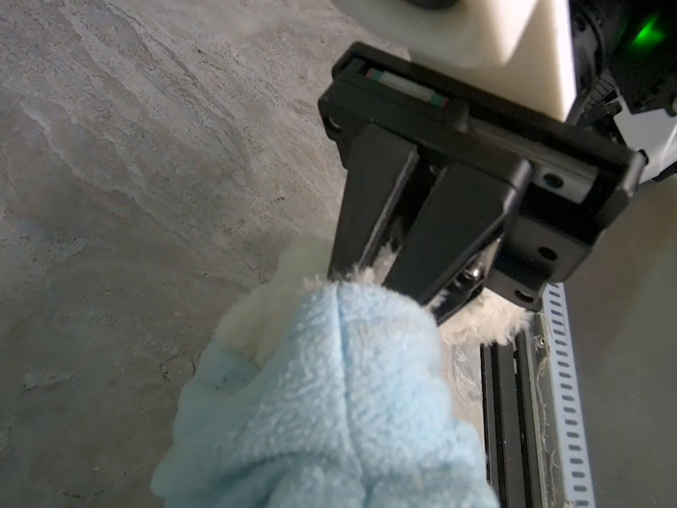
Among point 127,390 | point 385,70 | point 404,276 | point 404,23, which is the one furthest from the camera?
point 127,390

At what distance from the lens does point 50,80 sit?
0.300 m

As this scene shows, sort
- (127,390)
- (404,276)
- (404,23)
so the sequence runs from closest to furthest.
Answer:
(404,23) → (404,276) → (127,390)

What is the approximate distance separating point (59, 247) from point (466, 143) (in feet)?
0.878

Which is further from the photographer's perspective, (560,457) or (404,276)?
(560,457)

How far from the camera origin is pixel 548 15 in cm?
6.3

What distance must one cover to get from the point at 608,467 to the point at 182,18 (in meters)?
0.589

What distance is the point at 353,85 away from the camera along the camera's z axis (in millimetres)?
122

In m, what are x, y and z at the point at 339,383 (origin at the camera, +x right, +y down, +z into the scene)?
(0.001, 0.026, 0.080)

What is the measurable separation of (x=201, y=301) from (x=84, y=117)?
156 mm

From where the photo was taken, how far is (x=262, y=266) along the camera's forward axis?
11.95 inches

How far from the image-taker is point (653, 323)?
47.0cm

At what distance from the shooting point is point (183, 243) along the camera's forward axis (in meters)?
0.290

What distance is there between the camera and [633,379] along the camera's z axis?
414 mm

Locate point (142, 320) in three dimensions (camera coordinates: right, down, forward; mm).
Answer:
(-127, 41, 262)

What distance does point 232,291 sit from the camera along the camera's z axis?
28.9 cm

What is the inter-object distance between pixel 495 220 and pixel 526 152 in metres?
0.025

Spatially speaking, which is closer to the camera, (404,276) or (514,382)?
(404,276)

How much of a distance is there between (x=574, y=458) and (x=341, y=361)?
1.264 feet

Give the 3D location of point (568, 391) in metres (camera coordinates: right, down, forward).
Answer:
(0.245, 0.137, 0.369)

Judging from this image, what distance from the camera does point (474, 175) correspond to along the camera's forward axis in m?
0.099

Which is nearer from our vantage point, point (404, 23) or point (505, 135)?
point (404, 23)

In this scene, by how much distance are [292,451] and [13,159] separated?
0.298m
